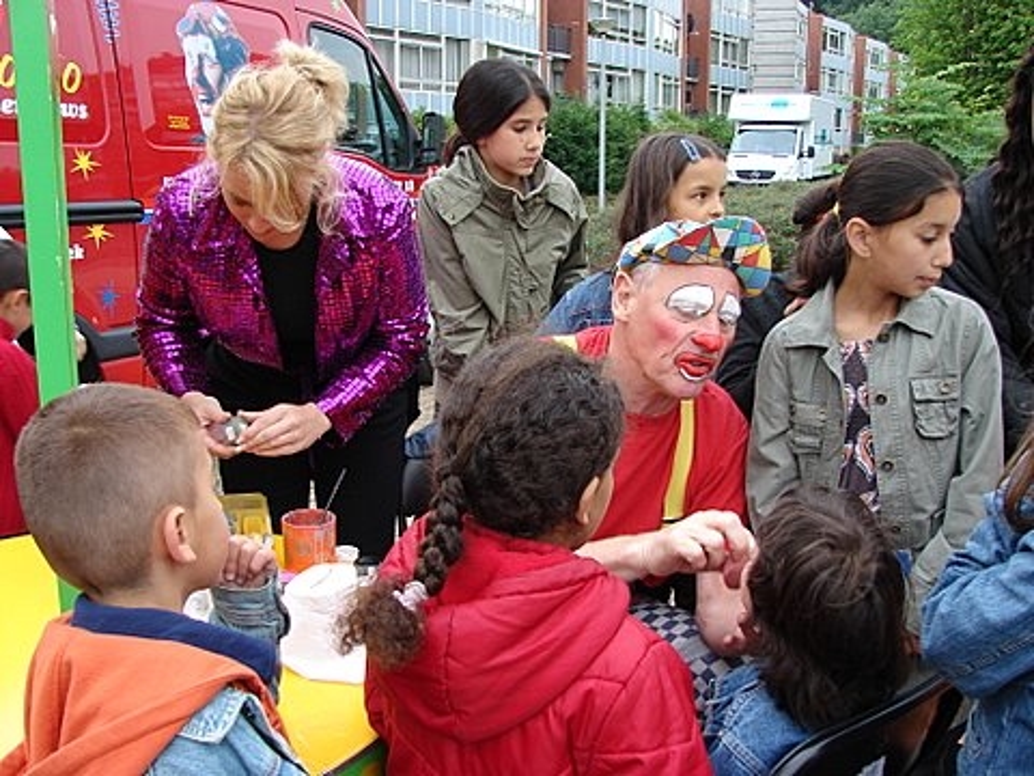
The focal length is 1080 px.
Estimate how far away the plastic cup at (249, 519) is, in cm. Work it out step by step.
Endpoints: (220, 497), (272, 543)
Physical size ≈ 14.0 cm
Size in pixels = √((272 − 220)² + (543 − 497)²) = 69 px
Depth = focal length × physical size ÷ size in pixels = 1080 × 14.0 ÷ 69 = 219.1 cm
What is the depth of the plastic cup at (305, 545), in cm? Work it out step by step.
Endpoints: (300, 508), (300, 572)
Physical size ≈ 12.8 cm
Size in pixels = 572 − 508 = 64 px
Depth = focal length × physical size ÷ size in pixels = 1080 × 12.8 ÷ 64 = 216.0 cm
